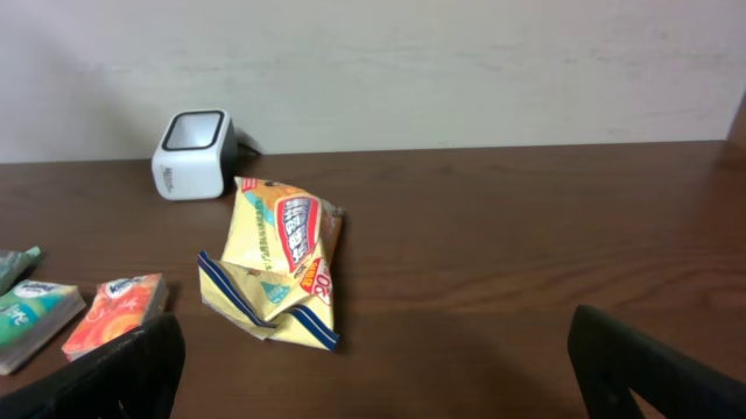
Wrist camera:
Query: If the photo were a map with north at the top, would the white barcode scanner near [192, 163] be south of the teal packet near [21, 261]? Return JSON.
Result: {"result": "no"}
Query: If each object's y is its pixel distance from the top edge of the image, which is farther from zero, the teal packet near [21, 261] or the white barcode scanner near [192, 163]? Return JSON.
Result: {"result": "the teal packet"}
